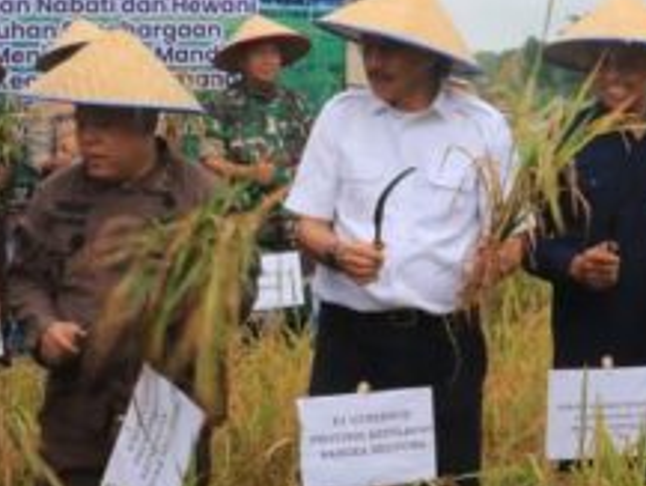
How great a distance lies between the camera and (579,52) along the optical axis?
3948mm

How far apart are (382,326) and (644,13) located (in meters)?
1.00

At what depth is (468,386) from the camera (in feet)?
12.2

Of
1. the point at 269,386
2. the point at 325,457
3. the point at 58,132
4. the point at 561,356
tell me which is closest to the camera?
the point at 325,457

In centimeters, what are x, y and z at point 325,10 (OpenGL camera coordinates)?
(1, 97, -690)

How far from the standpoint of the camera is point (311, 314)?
6403 millimetres

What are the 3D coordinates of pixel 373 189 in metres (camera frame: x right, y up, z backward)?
(0.11, 0.12, -3.61)

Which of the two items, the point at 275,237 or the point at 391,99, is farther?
the point at 275,237

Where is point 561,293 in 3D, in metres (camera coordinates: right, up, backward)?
(0.56, -0.12, -3.86)

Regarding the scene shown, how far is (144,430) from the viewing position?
3.21 metres

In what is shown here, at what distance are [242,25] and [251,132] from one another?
56 centimetres

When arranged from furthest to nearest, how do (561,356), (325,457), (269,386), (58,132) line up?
(58,132) > (269,386) > (561,356) > (325,457)

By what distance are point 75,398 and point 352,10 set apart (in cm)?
102

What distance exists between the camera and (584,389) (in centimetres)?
345

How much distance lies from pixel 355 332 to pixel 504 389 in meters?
1.49

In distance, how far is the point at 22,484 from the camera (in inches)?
145

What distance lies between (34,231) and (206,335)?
65 cm

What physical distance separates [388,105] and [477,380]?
0.65m

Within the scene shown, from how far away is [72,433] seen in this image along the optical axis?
352 centimetres

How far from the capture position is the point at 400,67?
141 inches

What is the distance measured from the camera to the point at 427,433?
3353mm

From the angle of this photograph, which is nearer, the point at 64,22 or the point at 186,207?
the point at 186,207

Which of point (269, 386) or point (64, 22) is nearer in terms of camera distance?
point (269, 386)
